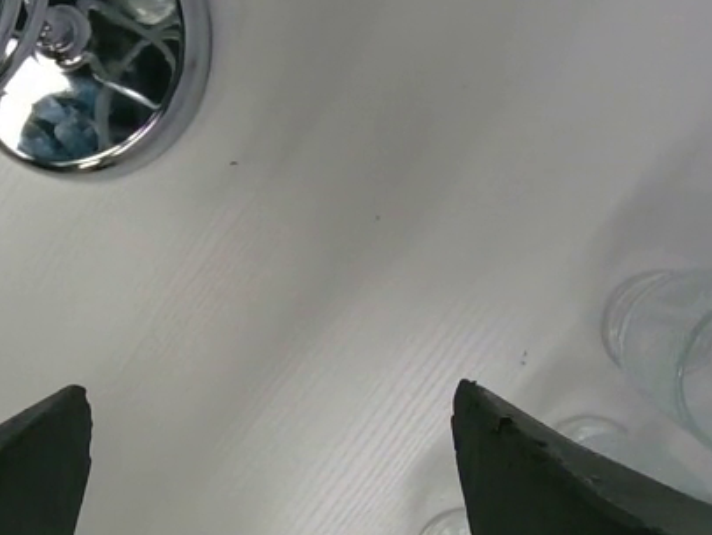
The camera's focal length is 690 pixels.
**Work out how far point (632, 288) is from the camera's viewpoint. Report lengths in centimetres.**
36.5 centimetres, roughly.

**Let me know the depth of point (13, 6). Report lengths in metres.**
Its depth is about 0.182 metres.

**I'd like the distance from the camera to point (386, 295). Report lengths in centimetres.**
It's 37.3 centimetres away.

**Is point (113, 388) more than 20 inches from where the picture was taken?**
No.

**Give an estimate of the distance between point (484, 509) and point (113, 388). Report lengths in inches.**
Somewhere around 12.1 inches.

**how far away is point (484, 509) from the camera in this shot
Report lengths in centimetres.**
Looks like 12.8 centimetres.

